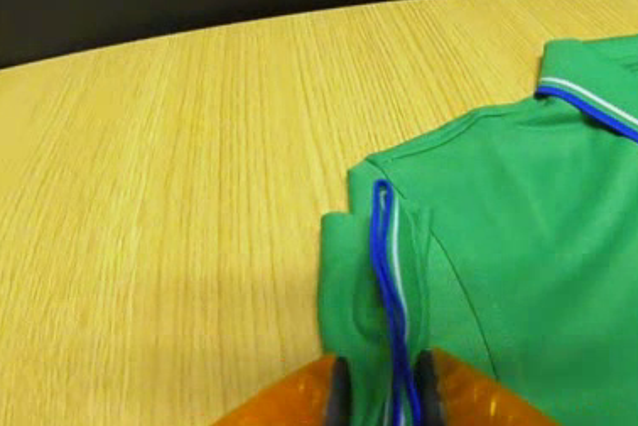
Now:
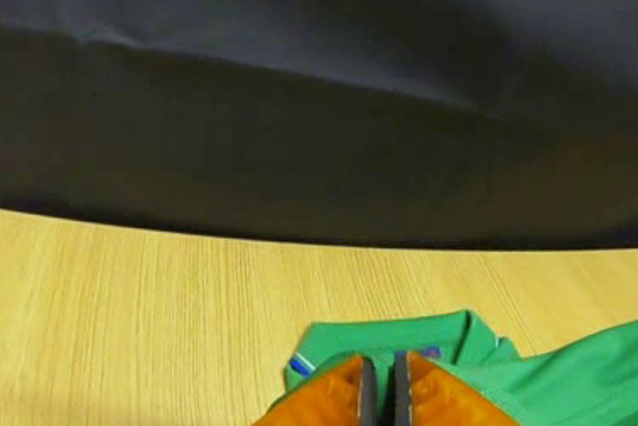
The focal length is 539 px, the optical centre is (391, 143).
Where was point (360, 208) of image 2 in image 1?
out of view
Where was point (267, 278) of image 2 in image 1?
[463, 24]
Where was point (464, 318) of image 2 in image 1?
out of view
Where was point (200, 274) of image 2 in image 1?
[381, 41]
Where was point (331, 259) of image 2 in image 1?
[536, 7]
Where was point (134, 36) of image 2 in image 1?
out of view
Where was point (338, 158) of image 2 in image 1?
out of view
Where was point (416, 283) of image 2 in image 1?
out of view
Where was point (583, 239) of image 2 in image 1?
out of view
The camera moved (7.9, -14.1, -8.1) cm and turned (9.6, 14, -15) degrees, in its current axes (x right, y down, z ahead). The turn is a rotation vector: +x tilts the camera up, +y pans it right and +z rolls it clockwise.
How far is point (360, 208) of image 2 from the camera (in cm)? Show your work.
Match in image 1: out of view, so can't triangulate
Depth ≈ 45.8 cm
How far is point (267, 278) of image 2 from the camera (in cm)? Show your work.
Match in image 1: (463, 24)
Lens distortion: too large to triangulate
Depth ≈ 41.2 cm
